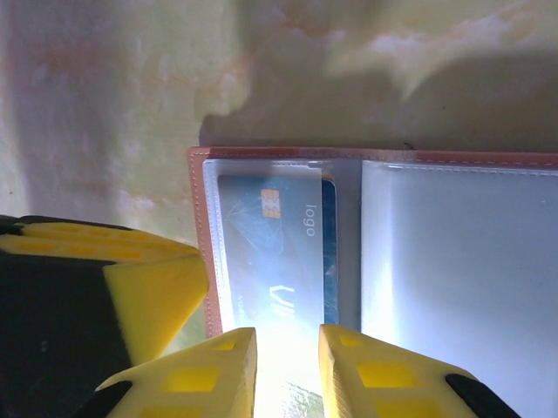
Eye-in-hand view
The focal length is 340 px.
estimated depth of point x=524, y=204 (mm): 84
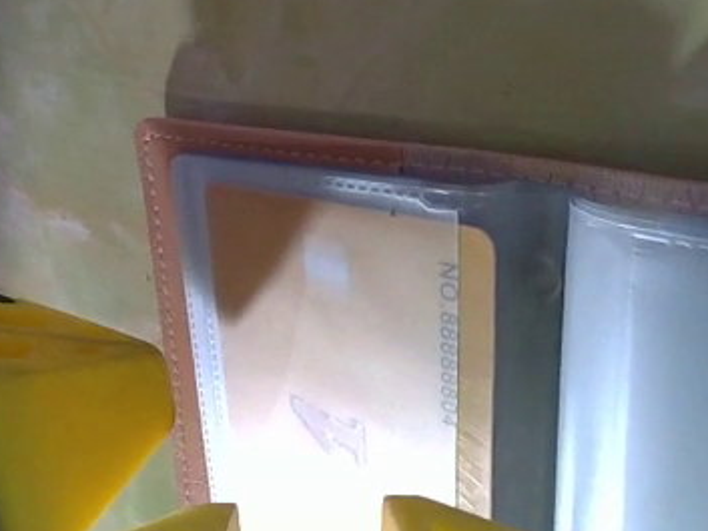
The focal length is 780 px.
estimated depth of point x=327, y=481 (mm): 134
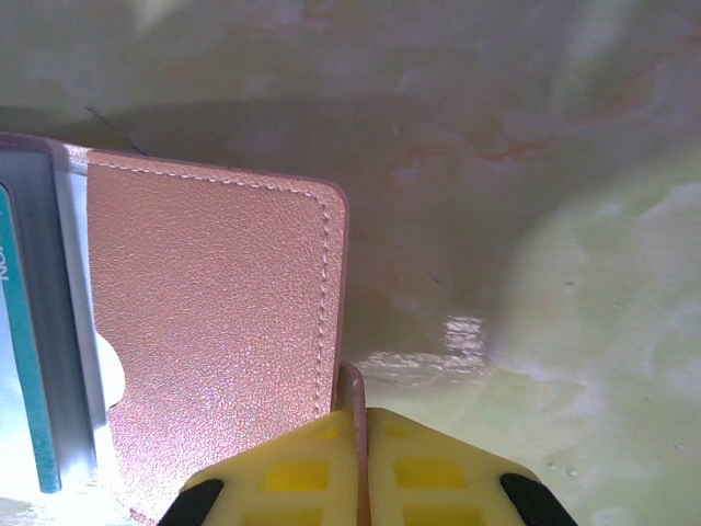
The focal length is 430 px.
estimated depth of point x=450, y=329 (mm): 111
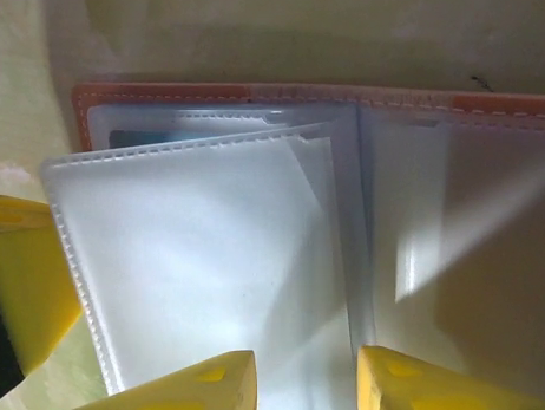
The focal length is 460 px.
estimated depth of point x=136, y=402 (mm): 72
